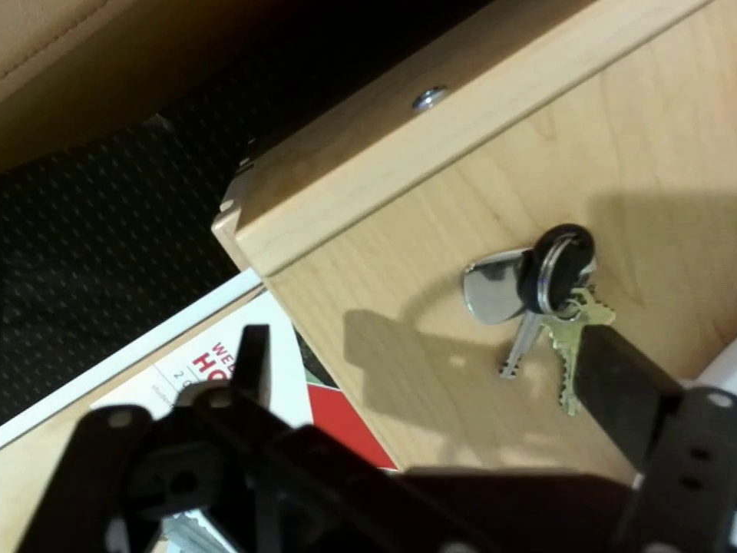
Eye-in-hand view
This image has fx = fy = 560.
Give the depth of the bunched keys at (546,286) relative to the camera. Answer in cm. 18.9 centimeters.
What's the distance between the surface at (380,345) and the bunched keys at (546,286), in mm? 61 millimeters.
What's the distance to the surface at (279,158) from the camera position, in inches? 11.1 inches.
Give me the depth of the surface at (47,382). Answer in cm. 99.5 centimeters.
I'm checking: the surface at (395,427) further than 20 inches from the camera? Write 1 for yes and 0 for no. 0
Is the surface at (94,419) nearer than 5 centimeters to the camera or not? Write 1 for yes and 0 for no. 0
